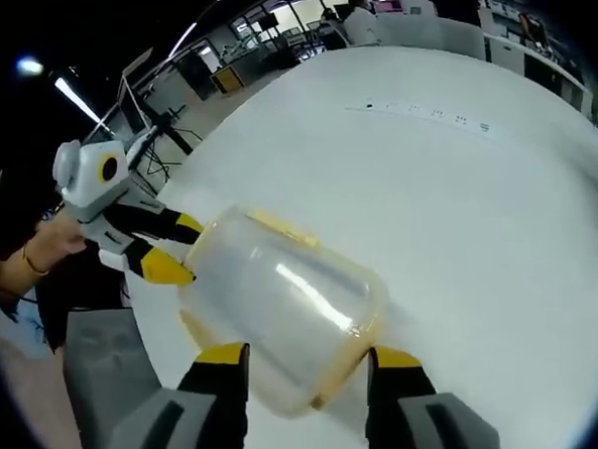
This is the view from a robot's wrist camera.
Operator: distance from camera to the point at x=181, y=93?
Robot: The point at x=181, y=93 appears at a camera distance of 418.8 cm.
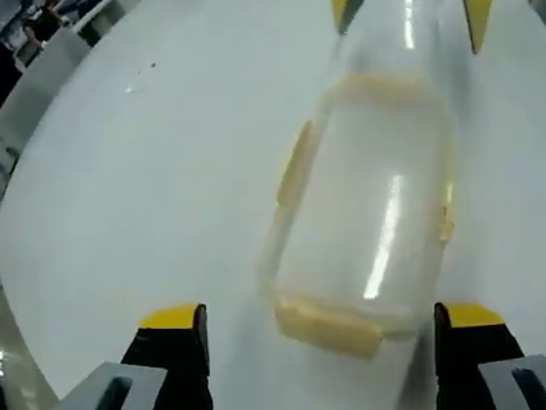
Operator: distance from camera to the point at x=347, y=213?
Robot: The point at x=347, y=213 appears at a camera distance of 17.5 cm.
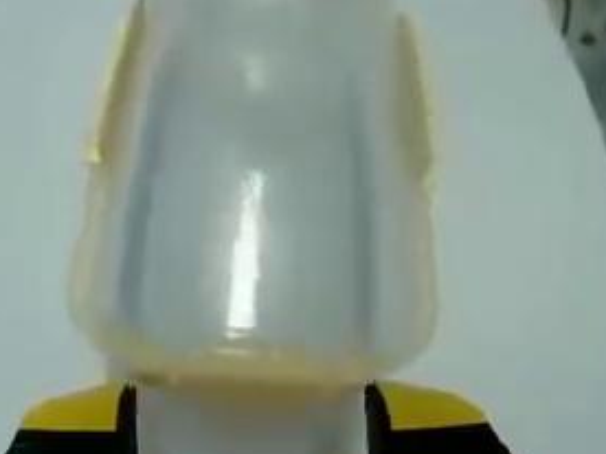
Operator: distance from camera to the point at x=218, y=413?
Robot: The point at x=218, y=413 appears at a camera distance of 17.9 cm.
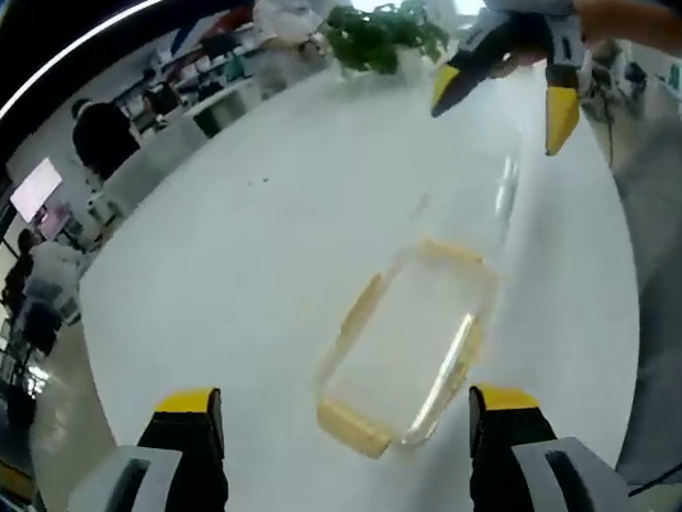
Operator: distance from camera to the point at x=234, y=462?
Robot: The point at x=234, y=462 appears at a camera distance of 17.8 cm.
